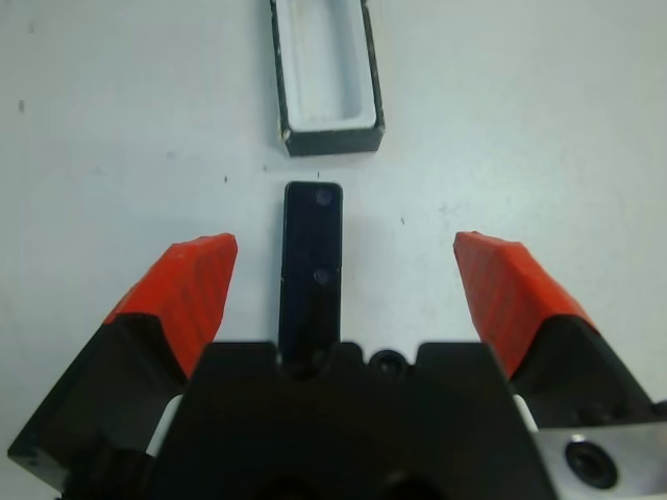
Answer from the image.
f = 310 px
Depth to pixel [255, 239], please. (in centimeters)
about 15.5 centimeters

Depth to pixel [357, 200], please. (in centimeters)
about 16.2 centimeters

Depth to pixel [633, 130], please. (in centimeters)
about 17.9 centimeters

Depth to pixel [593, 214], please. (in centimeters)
about 17.1 centimeters

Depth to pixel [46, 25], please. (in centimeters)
about 15.9 centimeters

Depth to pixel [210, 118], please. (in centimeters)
about 16.0 centimeters

